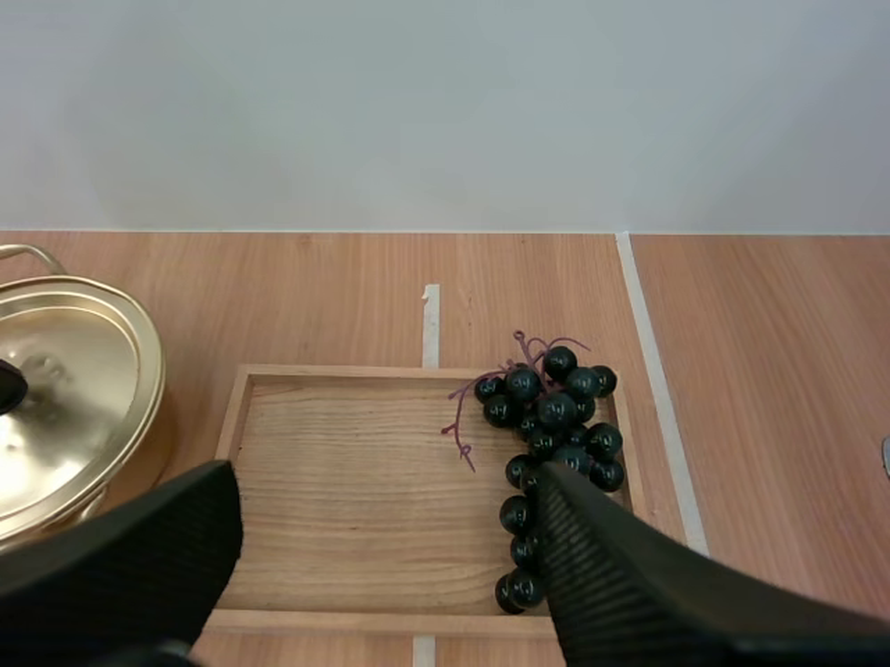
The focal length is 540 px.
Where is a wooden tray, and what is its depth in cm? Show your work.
Pixel: (376, 534)
Opposite edges: (381, 632), (388, 368)
Apparent size = sqrt((388 - 381)^2 + (632 - 368)^2) = 264 px
True size: about 15.8 cm
Distance from the camera = focal length * true size / apparent size = 540 * 15.8 / 264 = 32.3 cm
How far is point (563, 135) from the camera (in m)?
0.387
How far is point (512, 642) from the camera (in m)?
0.296
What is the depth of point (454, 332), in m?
0.411
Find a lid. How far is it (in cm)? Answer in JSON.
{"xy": [78, 339], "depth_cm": 32.2}
